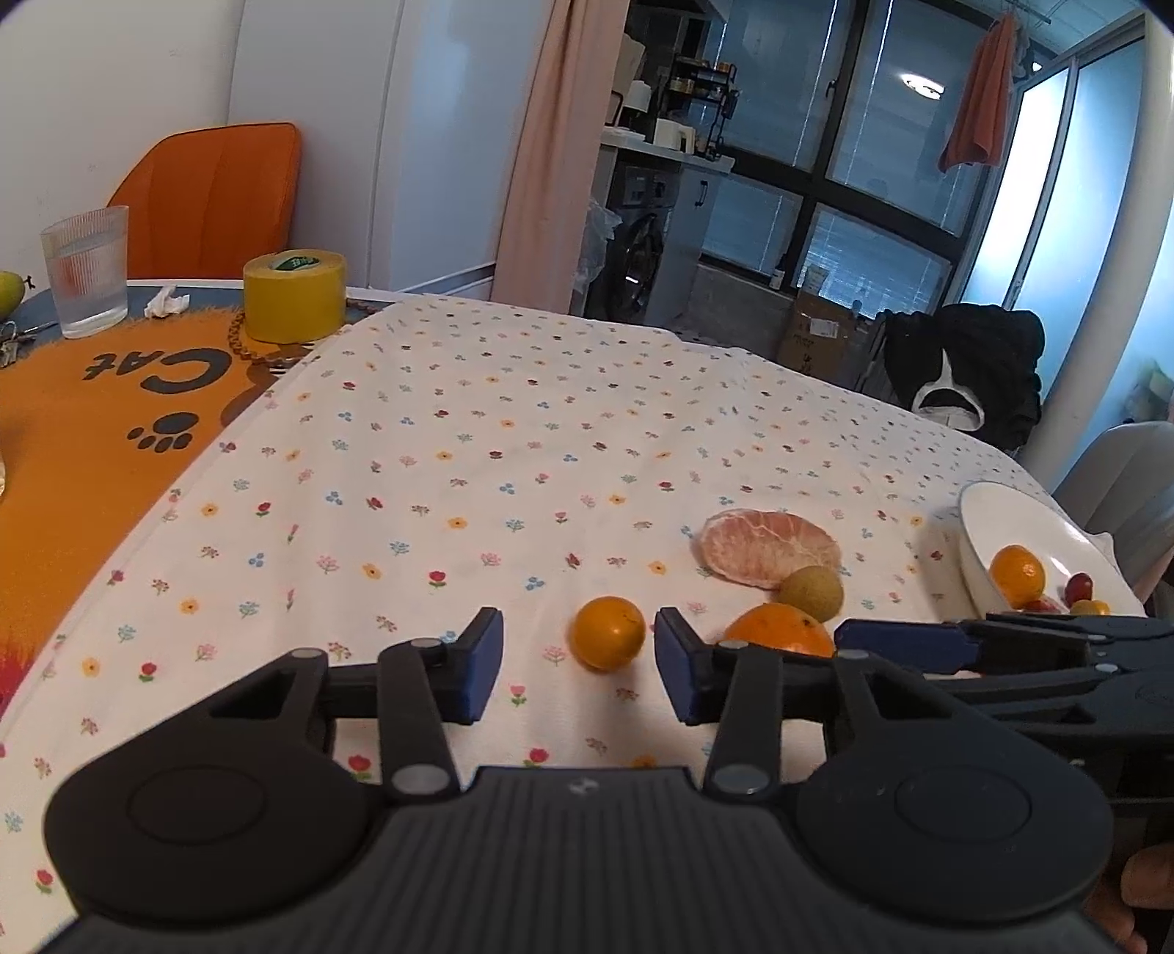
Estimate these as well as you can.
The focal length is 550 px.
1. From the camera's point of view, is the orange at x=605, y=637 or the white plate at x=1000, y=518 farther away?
Of the white plate at x=1000, y=518 and the orange at x=605, y=637, the more distant from the viewpoint is the white plate.
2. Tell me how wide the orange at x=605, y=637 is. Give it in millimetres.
The estimated width of the orange at x=605, y=637 is 24 mm.
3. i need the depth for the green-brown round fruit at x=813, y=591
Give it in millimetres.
The distance between the lens and the green-brown round fruit at x=813, y=591 is 210 mm.
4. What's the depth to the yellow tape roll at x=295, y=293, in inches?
In this image, the depth of the yellow tape roll at x=295, y=293 is roughly 13 in.
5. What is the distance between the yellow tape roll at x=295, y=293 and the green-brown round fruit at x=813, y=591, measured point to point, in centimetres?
As the crow flies, the yellow tape roll at x=295, y=293 to the green-brown round fruit at x=813, y=591 is 36 cm.
